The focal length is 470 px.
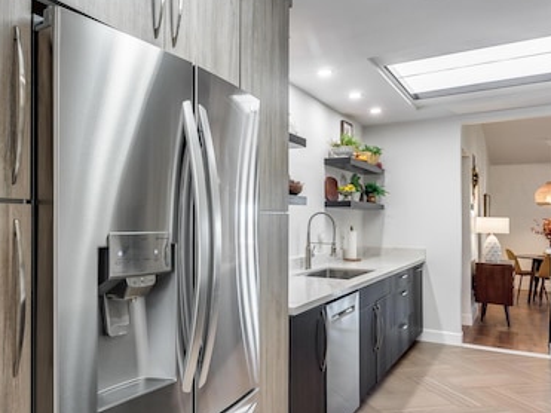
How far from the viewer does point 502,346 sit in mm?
5089

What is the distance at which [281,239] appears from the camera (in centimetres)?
210

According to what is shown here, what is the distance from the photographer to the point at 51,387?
2.99 feet

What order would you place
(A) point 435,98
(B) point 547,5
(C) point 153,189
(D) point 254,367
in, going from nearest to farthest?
(C) point 153,189
(D) point 254,367
(B) point 547,5
(A) point 435,98

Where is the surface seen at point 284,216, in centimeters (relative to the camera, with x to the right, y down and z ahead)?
(3, 5, 214)

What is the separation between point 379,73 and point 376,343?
77.4 inches

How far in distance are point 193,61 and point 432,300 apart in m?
4.44

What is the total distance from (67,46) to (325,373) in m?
2.16

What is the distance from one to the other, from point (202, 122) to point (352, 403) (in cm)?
230

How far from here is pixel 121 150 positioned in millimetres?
1071

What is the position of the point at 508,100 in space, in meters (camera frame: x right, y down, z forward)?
(1.98, -0.91, 4.50)

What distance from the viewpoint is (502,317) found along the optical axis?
678 cm

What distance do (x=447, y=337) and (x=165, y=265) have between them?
460 centimetres

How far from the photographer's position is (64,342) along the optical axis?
93cm

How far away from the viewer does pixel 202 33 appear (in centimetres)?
155

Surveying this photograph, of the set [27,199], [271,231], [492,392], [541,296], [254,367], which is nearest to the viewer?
[27,199]

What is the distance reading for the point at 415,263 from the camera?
15.6ft

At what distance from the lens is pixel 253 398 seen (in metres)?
1.70

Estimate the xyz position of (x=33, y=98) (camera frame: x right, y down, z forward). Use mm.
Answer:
(-522, -233, 952)

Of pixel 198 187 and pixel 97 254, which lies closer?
pixel 97 254

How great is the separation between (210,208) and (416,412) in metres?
2.63

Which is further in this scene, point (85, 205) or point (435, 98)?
point (435, 98)

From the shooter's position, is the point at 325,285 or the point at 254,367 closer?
the point at 254,367
